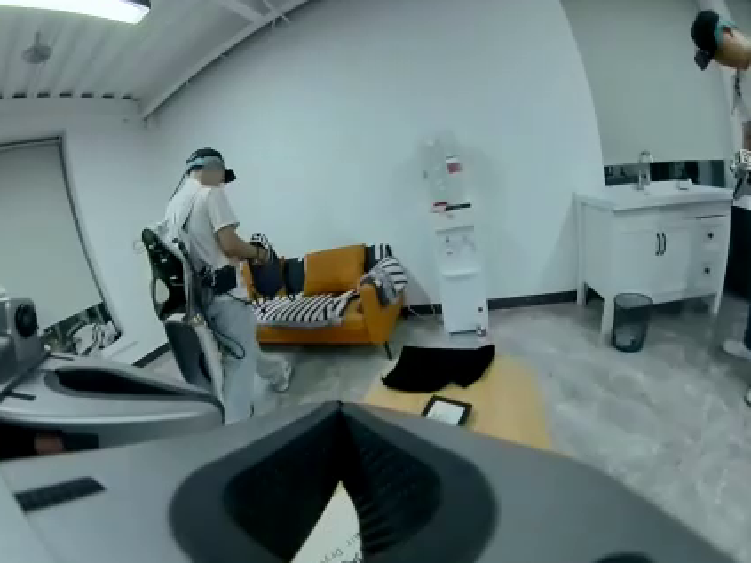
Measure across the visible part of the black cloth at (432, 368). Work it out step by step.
Actual size ≈ 29.5 cm
Endpoints: (392, 370), (487, 367)
Apparent size = √((487 - 392)² + (370 - 367)²) = 95 px
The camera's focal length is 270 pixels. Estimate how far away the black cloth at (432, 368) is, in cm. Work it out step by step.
Distance = focal length × actual size / apparent size = 270 × 29.5 / 95 = 83.8 cm
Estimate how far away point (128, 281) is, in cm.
232.6
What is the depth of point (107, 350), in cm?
205.0
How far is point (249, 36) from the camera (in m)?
1.757
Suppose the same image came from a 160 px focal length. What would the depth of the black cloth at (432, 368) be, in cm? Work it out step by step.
Distance = focal length × actual size / apparent size = 160 × 29.5 / 95 = 49.7 cm
